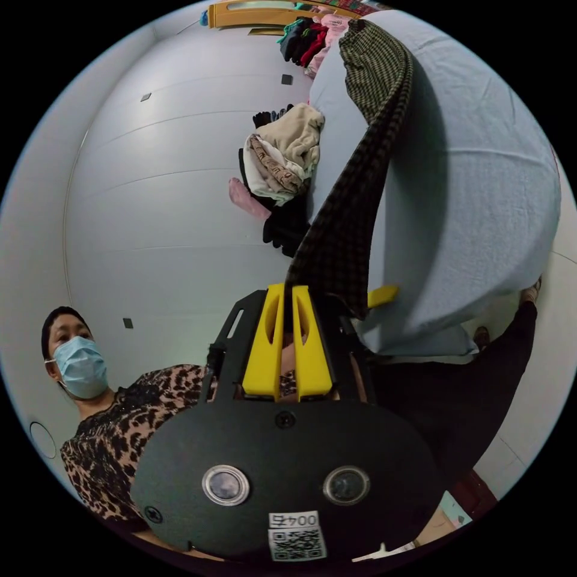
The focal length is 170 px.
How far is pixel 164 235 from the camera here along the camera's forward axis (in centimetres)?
135.0

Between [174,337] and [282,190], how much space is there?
71.38 inches

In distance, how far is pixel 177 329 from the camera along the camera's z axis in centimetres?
159.4

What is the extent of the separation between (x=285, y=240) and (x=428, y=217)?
0.838 metres

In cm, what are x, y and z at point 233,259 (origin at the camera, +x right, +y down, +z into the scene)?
(-53.3, -34.8, 156.1)

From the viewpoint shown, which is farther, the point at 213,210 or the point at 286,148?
the point at 213,210

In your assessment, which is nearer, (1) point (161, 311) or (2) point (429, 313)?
(2) point (429, 313)

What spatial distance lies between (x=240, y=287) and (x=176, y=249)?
0.767 m

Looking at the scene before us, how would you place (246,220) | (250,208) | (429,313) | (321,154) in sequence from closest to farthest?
1. (429,313)
2. (321,154)
3. (250,208)
4. (246,220)

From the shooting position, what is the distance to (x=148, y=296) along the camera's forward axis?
1.454 metres

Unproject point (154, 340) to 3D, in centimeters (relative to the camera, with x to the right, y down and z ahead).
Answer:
(-157.0, 53.3, 156.1)

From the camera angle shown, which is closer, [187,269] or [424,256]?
[424,256]

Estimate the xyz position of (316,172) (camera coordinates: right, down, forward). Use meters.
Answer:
(0.168, -0.728, 0.842)

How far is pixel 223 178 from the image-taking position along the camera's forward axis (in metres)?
1.305

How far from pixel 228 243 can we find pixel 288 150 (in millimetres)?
1000

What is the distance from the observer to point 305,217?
1.059 meters

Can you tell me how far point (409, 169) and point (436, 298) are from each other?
298 mm

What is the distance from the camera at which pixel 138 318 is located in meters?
1.476

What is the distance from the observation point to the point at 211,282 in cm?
157.2

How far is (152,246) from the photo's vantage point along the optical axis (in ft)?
4.421

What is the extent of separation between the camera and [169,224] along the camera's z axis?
1329mm

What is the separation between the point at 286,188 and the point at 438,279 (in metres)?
0.912

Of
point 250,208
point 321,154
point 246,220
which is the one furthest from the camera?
point 246,220
